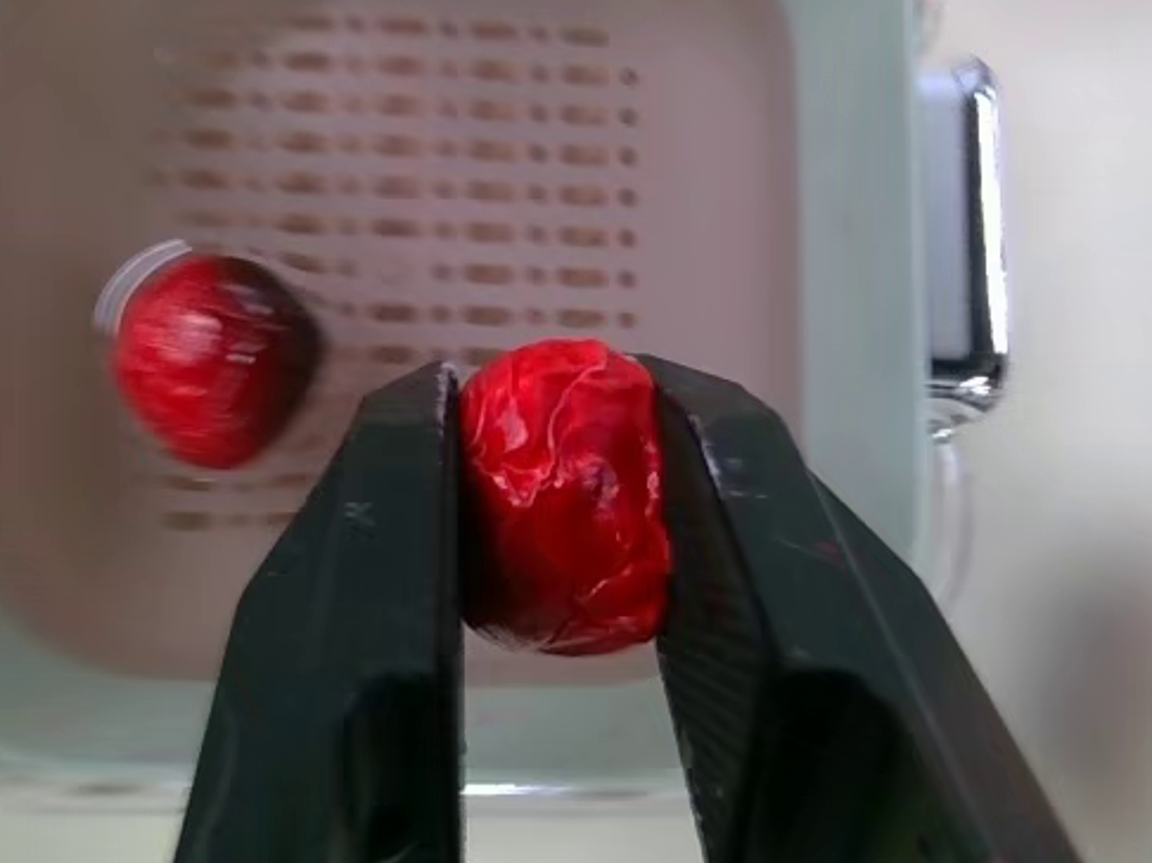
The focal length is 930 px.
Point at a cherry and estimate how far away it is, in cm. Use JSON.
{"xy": [567, 503], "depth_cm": 7.6}
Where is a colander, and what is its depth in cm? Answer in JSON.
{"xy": [482, 98], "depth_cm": 16.4}
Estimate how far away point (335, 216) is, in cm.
16.2
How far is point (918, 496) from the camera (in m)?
0.117
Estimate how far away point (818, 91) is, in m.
0.137
